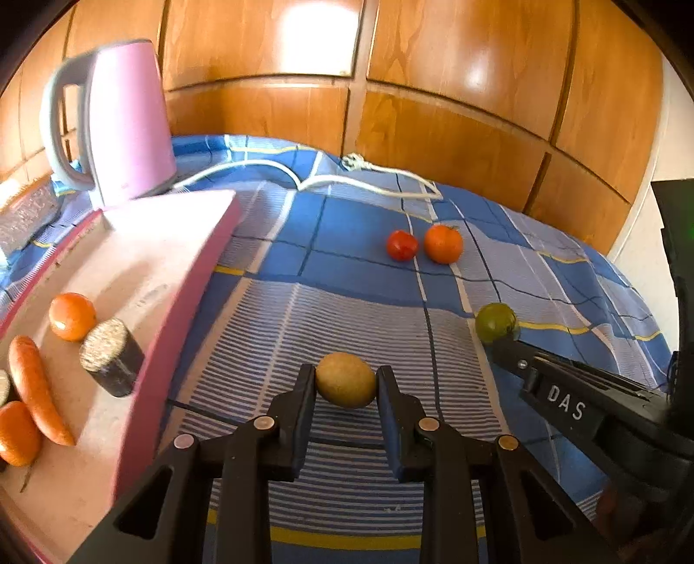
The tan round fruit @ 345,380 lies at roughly 107 millimetres from the camera.
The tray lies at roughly 179 millimetres from the camera.
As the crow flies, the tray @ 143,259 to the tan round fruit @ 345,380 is 200 millimetres.
